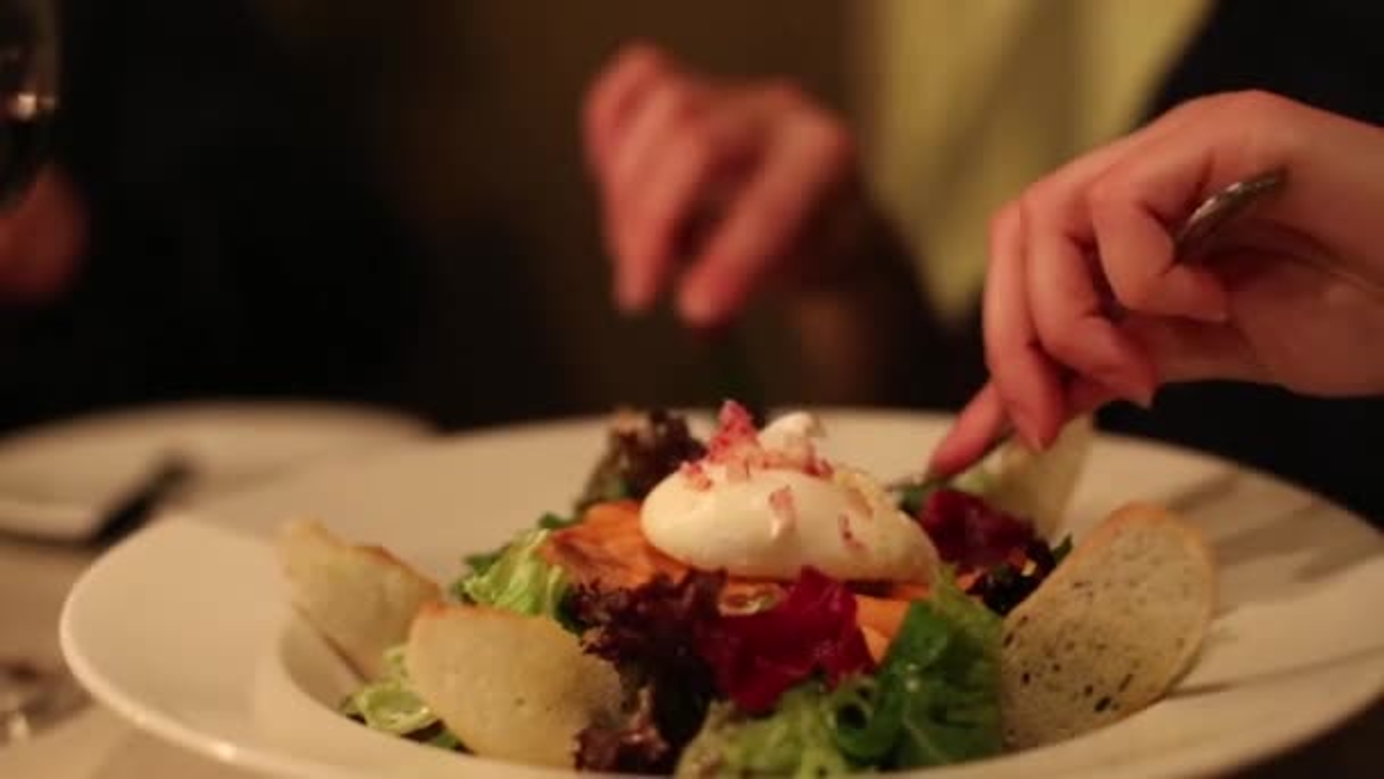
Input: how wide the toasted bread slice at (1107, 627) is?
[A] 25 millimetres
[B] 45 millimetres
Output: B
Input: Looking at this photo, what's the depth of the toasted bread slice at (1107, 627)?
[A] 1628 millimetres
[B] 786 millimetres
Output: B
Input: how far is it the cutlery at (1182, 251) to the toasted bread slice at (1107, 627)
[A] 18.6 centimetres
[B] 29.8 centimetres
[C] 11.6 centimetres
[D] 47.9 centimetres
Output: C
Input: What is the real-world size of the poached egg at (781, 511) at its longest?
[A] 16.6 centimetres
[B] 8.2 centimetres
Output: B
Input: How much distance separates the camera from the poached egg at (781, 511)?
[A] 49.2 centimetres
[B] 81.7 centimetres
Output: B
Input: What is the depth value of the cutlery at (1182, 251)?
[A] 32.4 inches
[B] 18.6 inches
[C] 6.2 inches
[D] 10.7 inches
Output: A
